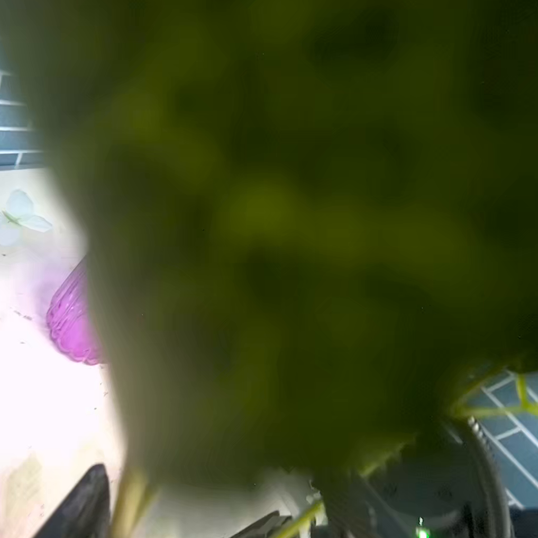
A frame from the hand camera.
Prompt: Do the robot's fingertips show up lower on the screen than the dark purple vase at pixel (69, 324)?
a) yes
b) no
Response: a

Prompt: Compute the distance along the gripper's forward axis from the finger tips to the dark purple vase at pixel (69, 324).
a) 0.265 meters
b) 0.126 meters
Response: a

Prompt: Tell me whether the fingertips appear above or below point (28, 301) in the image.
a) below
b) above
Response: a

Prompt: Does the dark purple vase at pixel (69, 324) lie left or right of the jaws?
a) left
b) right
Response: a

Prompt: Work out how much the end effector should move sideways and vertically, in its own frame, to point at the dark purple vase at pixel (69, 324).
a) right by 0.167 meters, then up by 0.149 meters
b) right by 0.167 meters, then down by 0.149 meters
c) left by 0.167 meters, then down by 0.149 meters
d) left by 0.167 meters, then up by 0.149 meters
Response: c

